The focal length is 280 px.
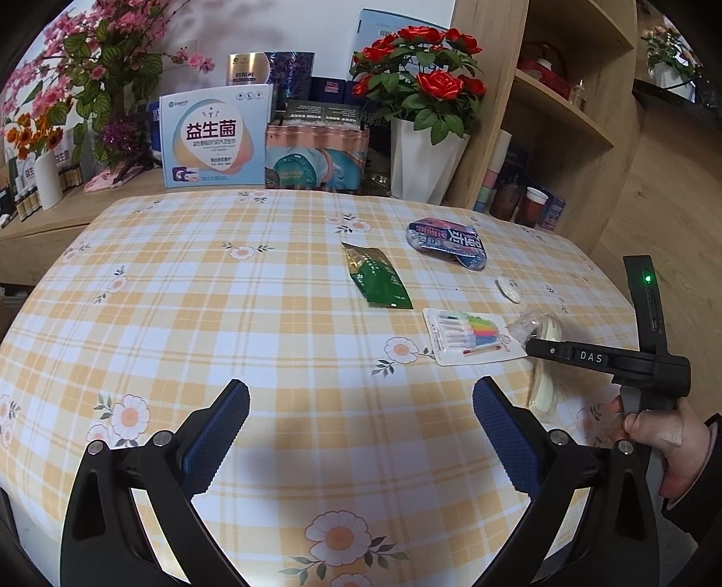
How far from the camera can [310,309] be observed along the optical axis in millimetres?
264

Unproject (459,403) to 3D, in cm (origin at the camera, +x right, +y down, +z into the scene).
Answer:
(8.4, 8.7, 21.1)

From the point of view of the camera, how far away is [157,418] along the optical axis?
0.498ft

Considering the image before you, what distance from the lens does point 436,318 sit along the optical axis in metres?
0.279

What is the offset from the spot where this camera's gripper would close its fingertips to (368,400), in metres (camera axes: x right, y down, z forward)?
(0.007, 0.042, 0.073)

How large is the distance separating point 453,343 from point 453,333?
11 mm

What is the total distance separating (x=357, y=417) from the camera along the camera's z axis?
7.51 inches

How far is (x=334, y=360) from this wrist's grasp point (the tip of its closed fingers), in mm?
99

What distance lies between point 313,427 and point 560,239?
783mm

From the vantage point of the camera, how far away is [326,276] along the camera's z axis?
0.307 meters

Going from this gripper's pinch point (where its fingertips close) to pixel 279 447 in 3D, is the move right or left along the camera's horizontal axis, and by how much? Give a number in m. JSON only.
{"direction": "left", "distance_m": 0.054}

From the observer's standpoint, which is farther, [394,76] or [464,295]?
[394,76]

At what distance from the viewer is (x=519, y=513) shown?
137 millimetres

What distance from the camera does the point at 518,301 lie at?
33.1 centimetres

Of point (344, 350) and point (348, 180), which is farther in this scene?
point (348, 180)

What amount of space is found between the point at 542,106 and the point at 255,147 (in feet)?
2.497

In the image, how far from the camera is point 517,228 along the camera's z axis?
22.56 inches

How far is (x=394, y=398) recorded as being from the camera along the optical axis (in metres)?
0.207

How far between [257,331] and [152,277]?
159 mm

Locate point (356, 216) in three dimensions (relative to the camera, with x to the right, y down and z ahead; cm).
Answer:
(-0.4, -13.5, 43.4)

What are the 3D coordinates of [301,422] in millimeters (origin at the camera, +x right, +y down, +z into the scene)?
(-41, 86, 180)

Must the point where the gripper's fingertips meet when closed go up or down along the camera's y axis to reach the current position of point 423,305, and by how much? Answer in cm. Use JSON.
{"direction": "up", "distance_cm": 3.0}

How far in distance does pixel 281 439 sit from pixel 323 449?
30mm

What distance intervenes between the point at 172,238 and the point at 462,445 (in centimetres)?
41.6

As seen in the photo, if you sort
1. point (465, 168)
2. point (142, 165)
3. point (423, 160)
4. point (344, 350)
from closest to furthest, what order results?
point (344, 350) → point (423, 160) → point (465, 168) → point (142, 165)

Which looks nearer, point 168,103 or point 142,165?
point 168,103

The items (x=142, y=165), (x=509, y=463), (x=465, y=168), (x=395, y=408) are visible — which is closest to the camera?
(x=509, y=463)
